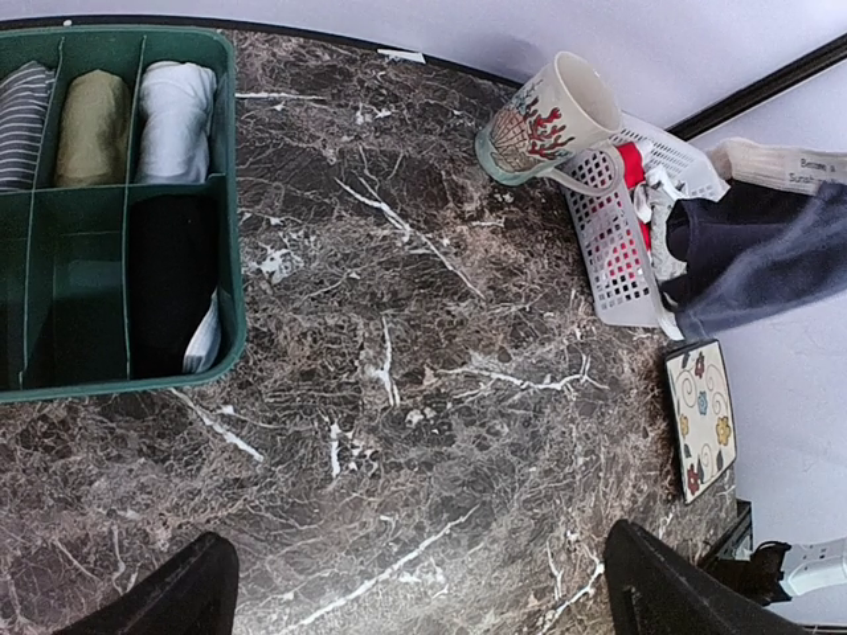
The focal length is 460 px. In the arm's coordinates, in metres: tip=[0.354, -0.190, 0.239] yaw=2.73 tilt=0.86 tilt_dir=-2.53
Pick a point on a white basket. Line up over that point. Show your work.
White basket: pixel (625, 287)
Spot straight below the gripper: (248, 483)
Offset right in the picture ≈ 0.347 m
Offset up in the picture ≈ 0.177 m
Picture right, in the arm's axes = (cos(yaw), sin(yaw)) = (cos(2.73), sin(2.73)) = (-0.916, 0.400)
Picture up, in the arm's axes = (-sin(yaw), cos(yaw)) = (-0.400, -0.916)
Move = offset right × picture right + offset up × picture up = 0.347 × (-0.916, 0.400) + 0.177 × (-0.400, -0.916) = (-0.389, -0.023) m
New position = tip + move = (0.354, -0.190) + (-0.389, -0.023) = (-0.035, -0.213) m
Distance to move = √((-0.389)² + (-0.023)²) = 0.390 m
Already lined up (within 0.02 m)? 0.390 ≥ 0.02, so no
